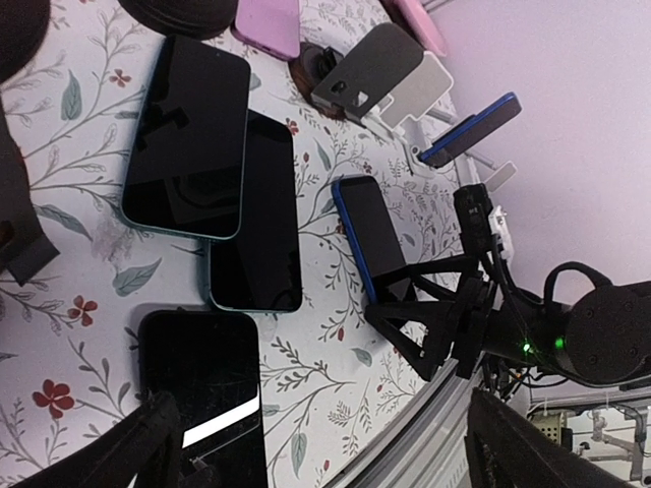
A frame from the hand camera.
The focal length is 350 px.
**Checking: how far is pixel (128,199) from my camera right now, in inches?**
6.3 in.

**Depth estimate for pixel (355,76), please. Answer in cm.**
28.4 cm.

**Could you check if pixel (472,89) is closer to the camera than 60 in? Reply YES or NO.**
YES.

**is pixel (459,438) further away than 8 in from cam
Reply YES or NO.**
YES.

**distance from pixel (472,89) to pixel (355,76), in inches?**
22.2 in.

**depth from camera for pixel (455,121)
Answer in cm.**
40.4 cm.

